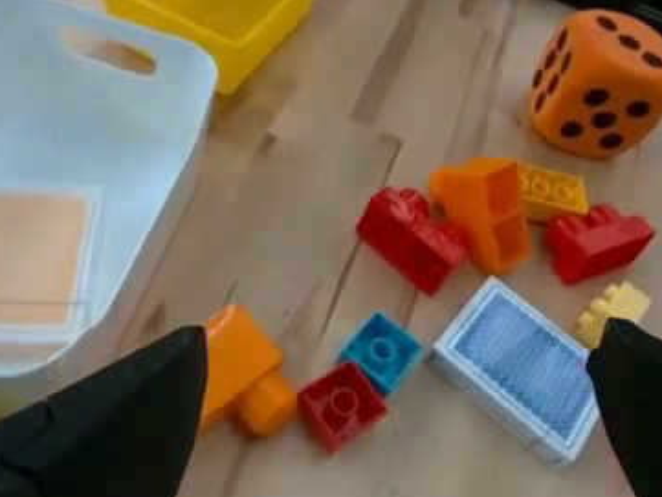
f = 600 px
### how much distance between gripper fingers and the small red block located at (338, 402)
Give it in millimetres. Reply in plain English.
Estimated at 192 mm.

### the 3d offset from hand to the orange block located at (250, 387) in hand frame
Give it in millimetres. Reply in plain English.
55 mm left, 100 mm down and 138 mm forward, gripper frame.

### Please report the distance between the fingertips and the orange-backed card pack located at (8, 309). Give it in millimetres. Reply in plain English.
Estimated at 232 mm.

